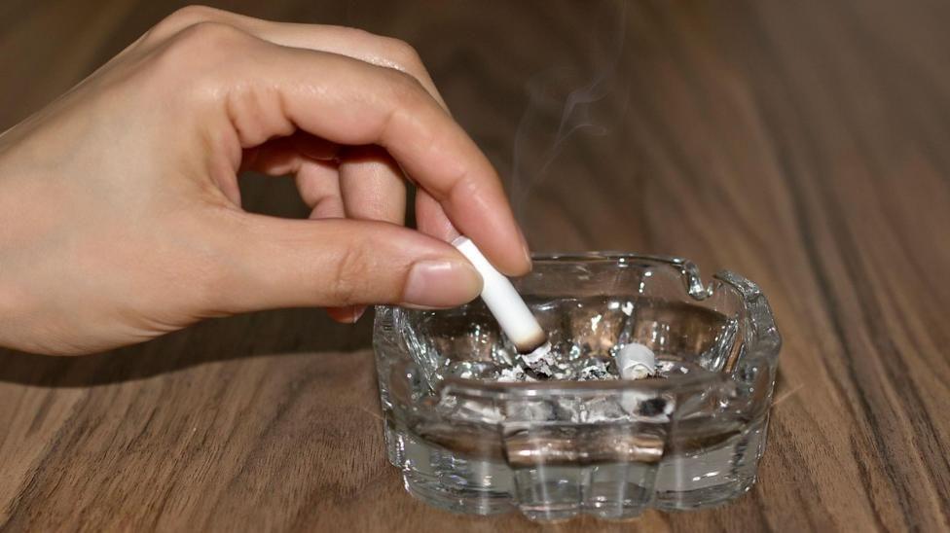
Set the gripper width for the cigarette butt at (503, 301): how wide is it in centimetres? 0.8cm
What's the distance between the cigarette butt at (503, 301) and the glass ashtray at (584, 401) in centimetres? 4.7cm
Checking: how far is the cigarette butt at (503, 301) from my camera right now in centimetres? 48.8cm
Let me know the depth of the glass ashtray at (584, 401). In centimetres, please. 45.2cm
